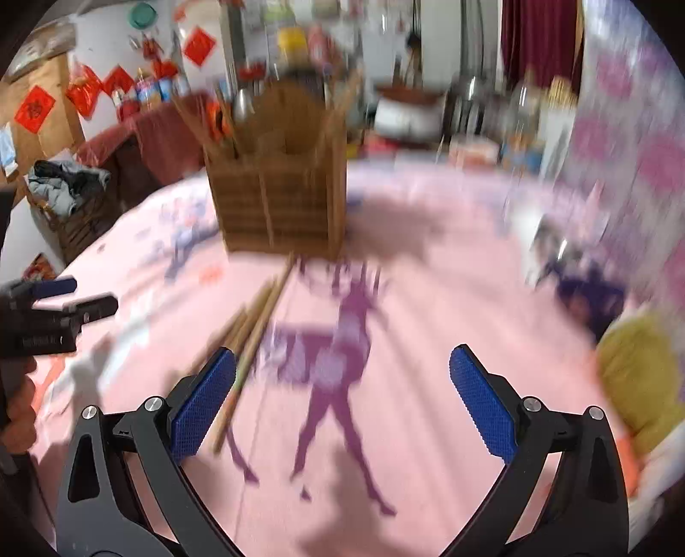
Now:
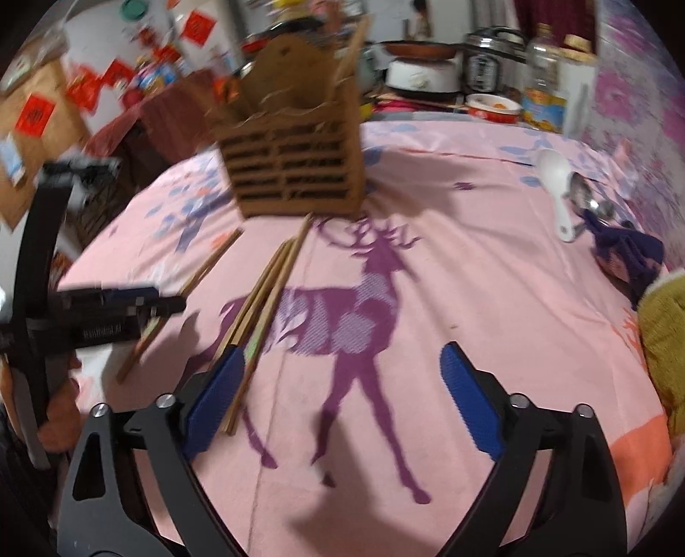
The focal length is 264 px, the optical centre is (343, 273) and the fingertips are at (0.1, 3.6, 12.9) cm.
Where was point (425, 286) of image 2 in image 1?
[394, 327]
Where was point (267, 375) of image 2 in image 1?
[250, 402]
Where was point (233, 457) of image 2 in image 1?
[218, 474]
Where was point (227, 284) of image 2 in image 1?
[213, 316]
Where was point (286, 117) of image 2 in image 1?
[276, 162]
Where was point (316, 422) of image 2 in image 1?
[294, 445]
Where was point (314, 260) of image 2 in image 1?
[296, 298]
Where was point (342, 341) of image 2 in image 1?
[318, 375]
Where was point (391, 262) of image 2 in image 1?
[364, 304]
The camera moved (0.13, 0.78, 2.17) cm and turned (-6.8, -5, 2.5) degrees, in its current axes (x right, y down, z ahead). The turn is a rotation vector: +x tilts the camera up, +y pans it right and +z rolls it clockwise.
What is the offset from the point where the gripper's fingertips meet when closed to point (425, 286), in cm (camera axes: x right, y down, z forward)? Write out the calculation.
Match in image 1: (394, 327)
Lens distortion: small
Corrected for the turn = (394, 327) rotated by (6.8, 5, -2.5) degrees = (419, 293)
Shift in y = 293 − 286 = 7 px, too small to triangulate
Estimated depth ≈ 18.3 cm
Right of the camera ≈ 5.9 cm
Down from the camera ≈ 0.9 cm
Offset = (right, down, depth) − fingertips = (5.9, 0.9, 18.3) − (0.1, 3.6, 12.9) = (5.8, -2.7, 5.4) cm
Between the fingers? no
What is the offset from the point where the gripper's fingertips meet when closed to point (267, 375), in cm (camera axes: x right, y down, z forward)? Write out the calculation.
Match in image 1: (250, 402)
Lens distortion: too large to triangulate
Estimated depth ≈ 15.5 cm
Right of the camera ≈ -4.8 cm
Down from the camera ≈ 6.5 cm
Offset = (right, down, depth) − fingertips = (-4.8, 6.5, 15.5) − (0.1, 3.6, 12.9) = (-4.9, 2.9, 2.6) cm
Between the fingers? no
